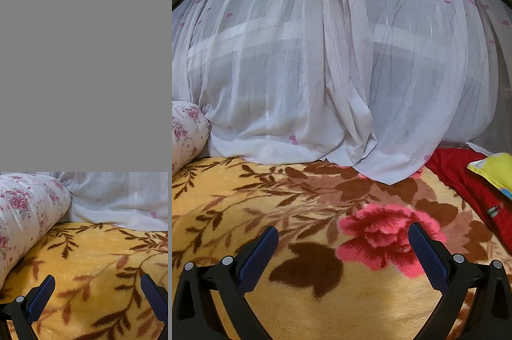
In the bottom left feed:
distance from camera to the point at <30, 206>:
25.9 centimetres
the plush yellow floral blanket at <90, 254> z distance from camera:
32.3 centimetres
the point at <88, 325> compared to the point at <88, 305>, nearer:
The point at <88, 325>
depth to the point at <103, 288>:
22.2 centimetres
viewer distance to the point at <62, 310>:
18.8 centimetres
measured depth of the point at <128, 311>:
17.6 centimetres
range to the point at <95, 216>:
49.4 centimetres
